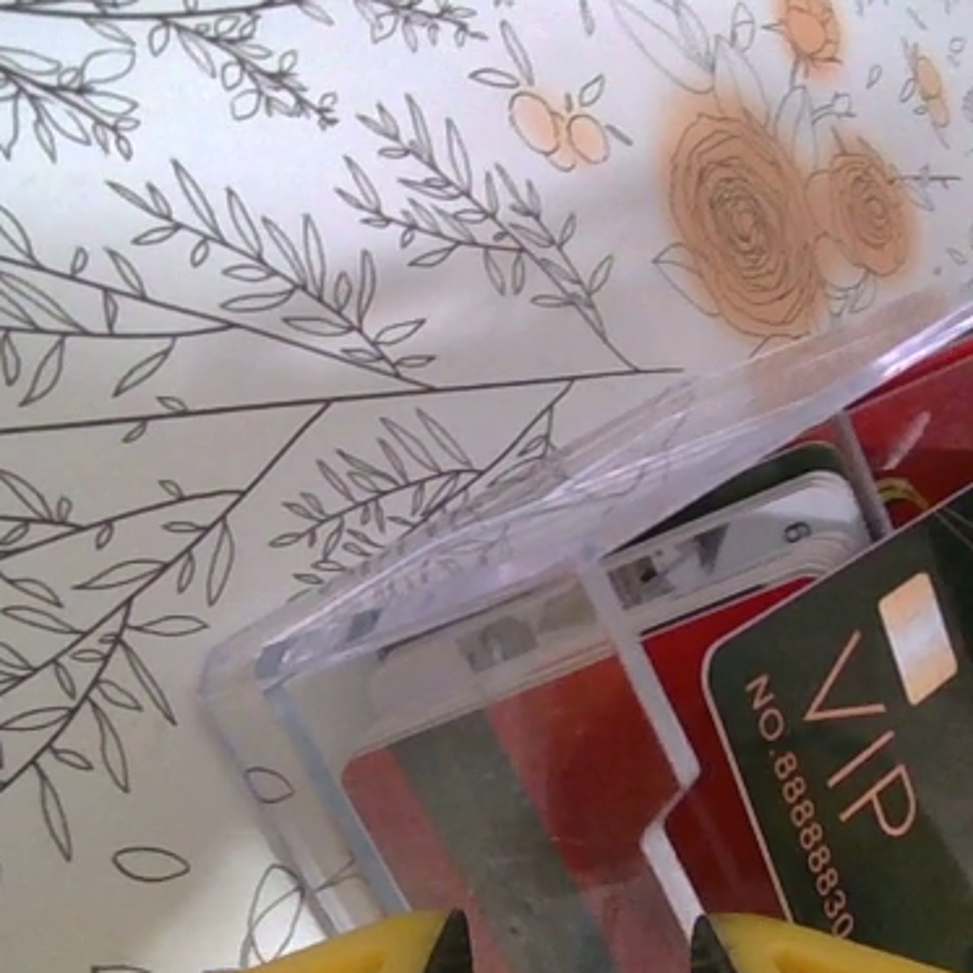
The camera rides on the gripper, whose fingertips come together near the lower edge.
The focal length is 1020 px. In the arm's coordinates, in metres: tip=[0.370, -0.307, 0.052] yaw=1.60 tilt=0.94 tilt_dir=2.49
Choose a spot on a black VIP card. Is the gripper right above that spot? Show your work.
Black VIP card: at (906, 713)
Going straight down, the gripper lands at: (589, 957)
Error right in the image ≈ 0.020 m
Error up in the image ≈ 0.022 m
Image right, in the arm's axes = (cos(yaw), sin(yaw)) = (cos(1.60), sin(1.60)) = (-0.029, 1.000)
Image up, in the arm's axes = (-sin(yaw), cos(yaw)) = (-1.000, -0.029)
Move = error right × image right + error up × image up = 0.020 × (-0.029, 1.000) + 0.022 × (-1.000, -0.029) = (-0.023, 0.019) m
Goal = tip + move = (0.370, -0.307) + (-0.023, 0.019) = (0.347, -0.288) m
Length of the move = √((-0.023)² + 0.019²) = 0.030 m
Lined up (within 0.02 m)? 0.030 ≥ 0.02, so no
